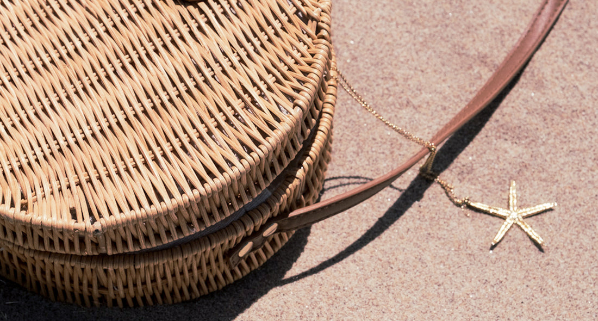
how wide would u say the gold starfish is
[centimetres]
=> 3.8 cm
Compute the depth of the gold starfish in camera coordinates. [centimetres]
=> 42.8 cm
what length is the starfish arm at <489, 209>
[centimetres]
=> 1.8 cm
